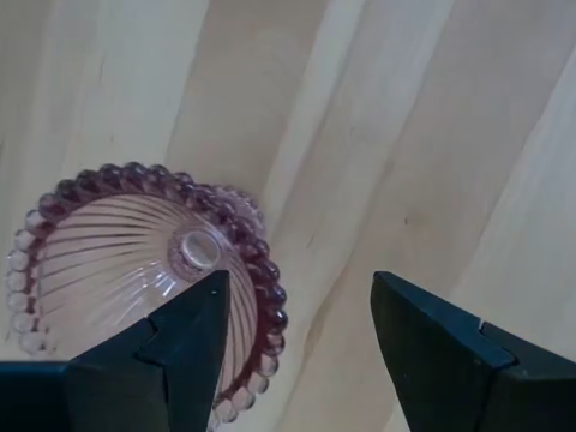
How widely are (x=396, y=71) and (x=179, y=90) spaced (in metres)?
0.091

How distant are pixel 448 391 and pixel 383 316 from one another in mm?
29

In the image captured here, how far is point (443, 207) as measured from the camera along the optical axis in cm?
16.8

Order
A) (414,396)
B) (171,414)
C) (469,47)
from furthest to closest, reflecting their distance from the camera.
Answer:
(469,47) > (414,396) > (171,414)

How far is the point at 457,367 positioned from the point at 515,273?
124 millimetres

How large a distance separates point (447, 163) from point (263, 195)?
78mm

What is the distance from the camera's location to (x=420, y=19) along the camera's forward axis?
6.12 inches

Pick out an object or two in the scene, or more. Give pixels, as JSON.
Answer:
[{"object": "pinkish-purple glass candle stick holder", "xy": [118, 264]}]

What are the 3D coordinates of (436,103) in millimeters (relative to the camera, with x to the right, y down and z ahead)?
(60, -45, 161)

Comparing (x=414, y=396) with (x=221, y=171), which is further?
(x=221, y=171)

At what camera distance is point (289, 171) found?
170mm

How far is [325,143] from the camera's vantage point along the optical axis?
16.6cm

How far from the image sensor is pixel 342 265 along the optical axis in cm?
17.6

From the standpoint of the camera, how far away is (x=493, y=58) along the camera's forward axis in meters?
0.156

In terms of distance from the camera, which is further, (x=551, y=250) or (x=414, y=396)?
(x=551, y=250)

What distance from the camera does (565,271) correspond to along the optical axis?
6.68 inches

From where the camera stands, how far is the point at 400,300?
0.088 m

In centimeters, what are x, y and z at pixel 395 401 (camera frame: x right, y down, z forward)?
(5.1, 8.8, 18.6)
